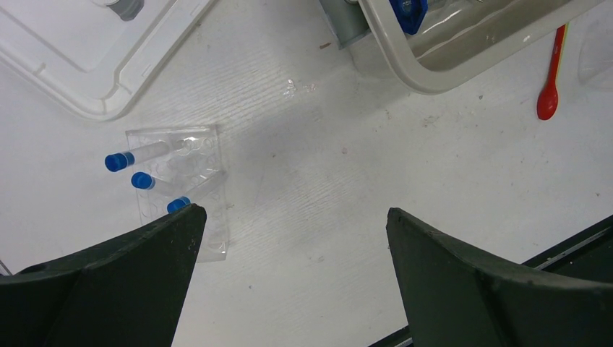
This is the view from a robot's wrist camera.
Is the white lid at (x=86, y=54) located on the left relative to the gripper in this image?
Yes.
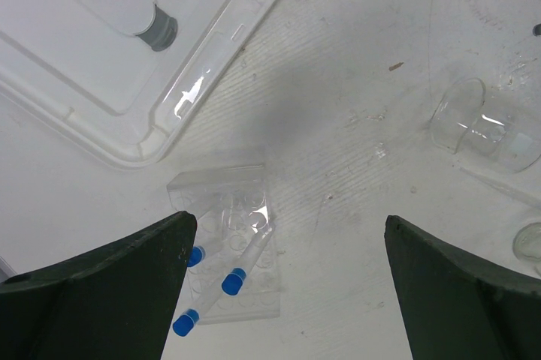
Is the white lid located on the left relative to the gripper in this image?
Yes.
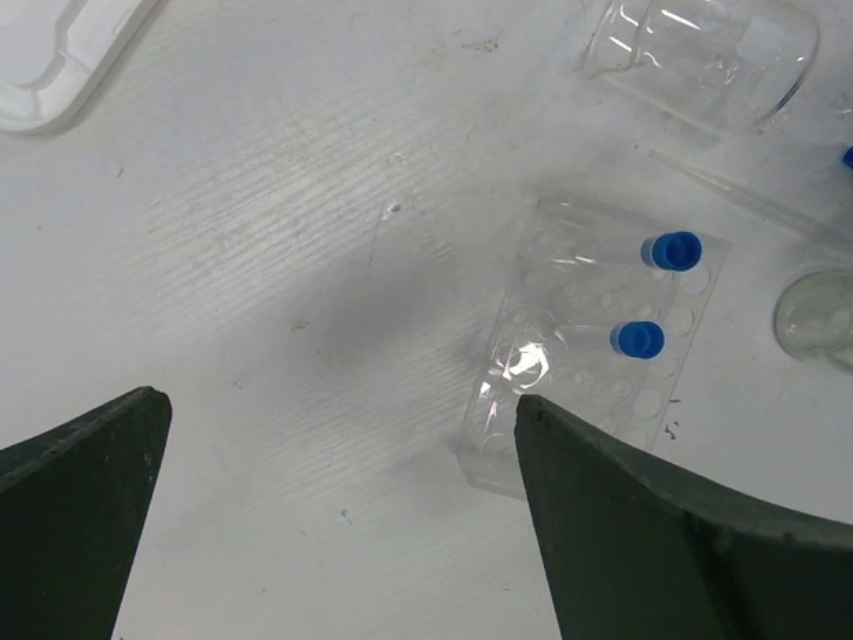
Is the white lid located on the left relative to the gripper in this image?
Yes.
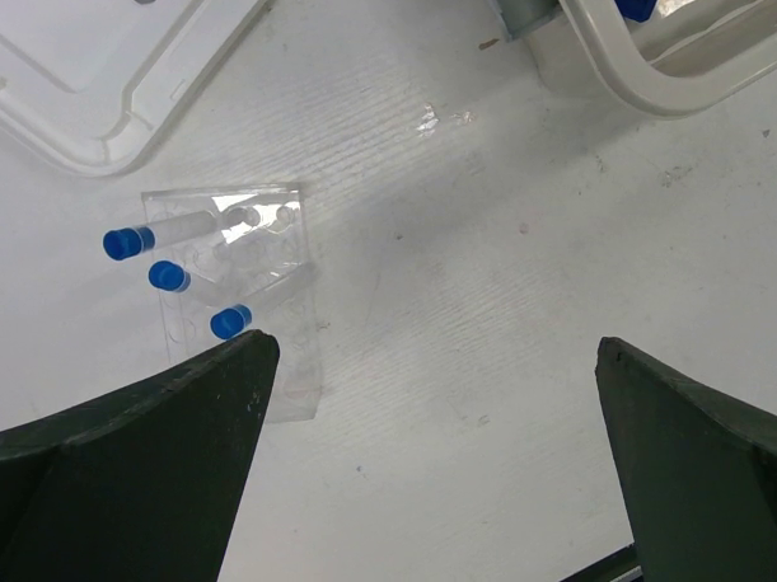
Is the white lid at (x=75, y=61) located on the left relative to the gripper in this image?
Yes.
